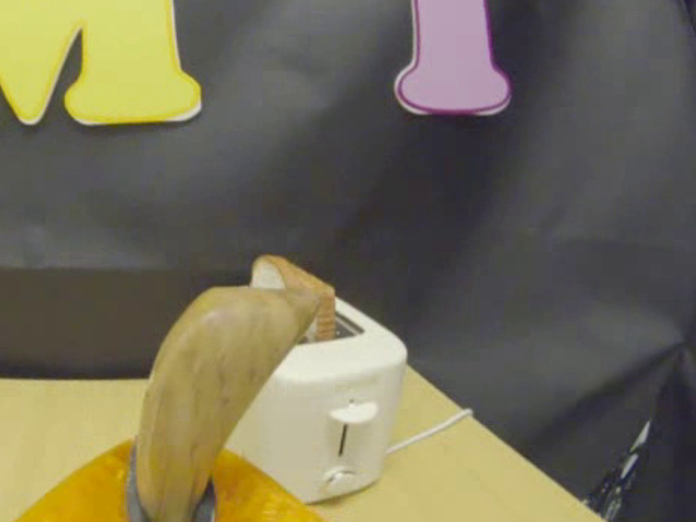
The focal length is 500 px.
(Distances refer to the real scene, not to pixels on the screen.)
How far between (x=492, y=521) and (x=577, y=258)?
1.365ft

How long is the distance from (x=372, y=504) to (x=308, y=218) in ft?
1.12

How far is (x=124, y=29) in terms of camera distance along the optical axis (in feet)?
1.47

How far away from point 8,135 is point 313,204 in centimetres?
35.6

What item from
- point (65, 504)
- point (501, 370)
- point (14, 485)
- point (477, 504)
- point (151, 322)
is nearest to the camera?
point (65, 504)

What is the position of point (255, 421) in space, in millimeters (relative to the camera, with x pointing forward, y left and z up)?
(352, 62, -136)

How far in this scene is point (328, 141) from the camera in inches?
20.81

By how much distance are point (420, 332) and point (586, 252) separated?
273 millimetres

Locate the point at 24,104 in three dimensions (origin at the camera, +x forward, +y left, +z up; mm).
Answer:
(436, 338, 204)

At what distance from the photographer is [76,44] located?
1.438 ft

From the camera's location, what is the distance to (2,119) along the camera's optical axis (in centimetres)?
43.3

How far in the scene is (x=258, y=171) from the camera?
519 mm

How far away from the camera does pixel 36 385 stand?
50.1 centimetres

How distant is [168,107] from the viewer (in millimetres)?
479

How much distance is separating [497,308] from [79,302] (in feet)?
1.76

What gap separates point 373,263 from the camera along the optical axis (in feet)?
1.98

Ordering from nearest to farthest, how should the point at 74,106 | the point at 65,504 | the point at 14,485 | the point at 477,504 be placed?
the point at 65,504 < the point at 14,485 < the point at 477,504 < the point at 74,106

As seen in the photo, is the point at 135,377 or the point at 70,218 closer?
the point at 70,218

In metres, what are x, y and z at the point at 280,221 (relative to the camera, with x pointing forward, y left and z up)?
(0.542, 0.074, 0.050)

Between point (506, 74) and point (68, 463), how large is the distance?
2.227ft

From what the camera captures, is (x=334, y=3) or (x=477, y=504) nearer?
(x=477, y=504)

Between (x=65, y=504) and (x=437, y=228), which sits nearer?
(x=65, y=504)

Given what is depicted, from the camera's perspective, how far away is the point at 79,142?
46.4cm
